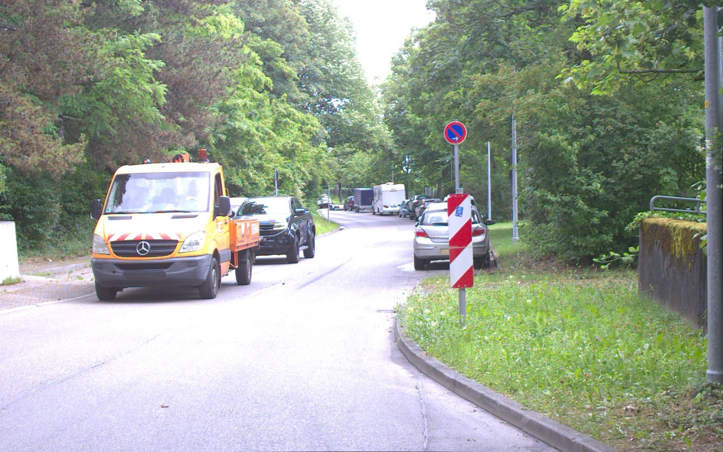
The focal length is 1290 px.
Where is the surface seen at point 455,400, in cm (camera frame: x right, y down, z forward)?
(77, 141, 1026)

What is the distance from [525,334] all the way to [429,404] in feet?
10.9

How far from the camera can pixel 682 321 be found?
13608mm

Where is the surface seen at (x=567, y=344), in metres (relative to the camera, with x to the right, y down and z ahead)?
(1.89, 1.11, 11.72)

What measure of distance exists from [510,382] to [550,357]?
4.98 feet

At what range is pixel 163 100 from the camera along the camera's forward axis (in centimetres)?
3433

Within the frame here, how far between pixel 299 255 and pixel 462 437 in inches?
1023

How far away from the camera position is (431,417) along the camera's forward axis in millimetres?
9414

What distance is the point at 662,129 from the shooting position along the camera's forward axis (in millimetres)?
24232

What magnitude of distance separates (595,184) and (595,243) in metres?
1.11

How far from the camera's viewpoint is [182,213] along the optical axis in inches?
846

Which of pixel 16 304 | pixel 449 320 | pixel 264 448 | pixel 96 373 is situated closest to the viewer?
pixel 264 448

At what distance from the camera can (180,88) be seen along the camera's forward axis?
38754mm

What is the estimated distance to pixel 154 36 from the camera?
111ft

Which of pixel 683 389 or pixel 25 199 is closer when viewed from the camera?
pixel 683 389

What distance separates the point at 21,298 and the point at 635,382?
43.2ft

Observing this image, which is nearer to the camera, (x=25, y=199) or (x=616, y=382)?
(x=616, y=382)

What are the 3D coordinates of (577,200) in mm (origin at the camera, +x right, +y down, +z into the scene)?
(3806, -354, 22491)

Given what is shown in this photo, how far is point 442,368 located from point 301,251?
22934 millimetres

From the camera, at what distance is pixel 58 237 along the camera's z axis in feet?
117

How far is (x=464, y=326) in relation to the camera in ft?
43.8

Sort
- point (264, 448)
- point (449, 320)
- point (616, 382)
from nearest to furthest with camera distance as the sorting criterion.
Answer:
point (264, 448) < point (616, 382) < point (449, 320)

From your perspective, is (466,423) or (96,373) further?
(96,373)
